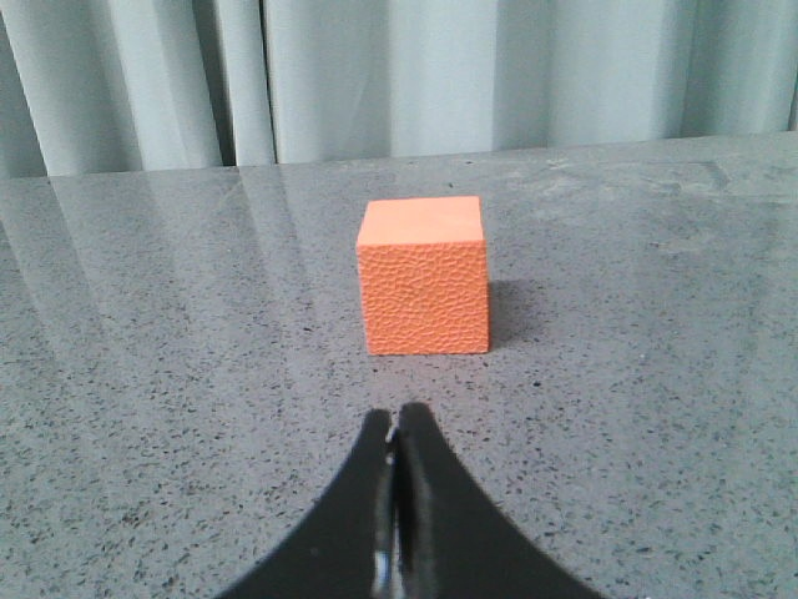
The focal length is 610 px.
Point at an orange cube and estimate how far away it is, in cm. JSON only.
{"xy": [422, 256], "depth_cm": 27.6}
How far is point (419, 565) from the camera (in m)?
0.08
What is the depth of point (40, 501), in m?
0.23
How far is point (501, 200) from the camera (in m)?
0.50
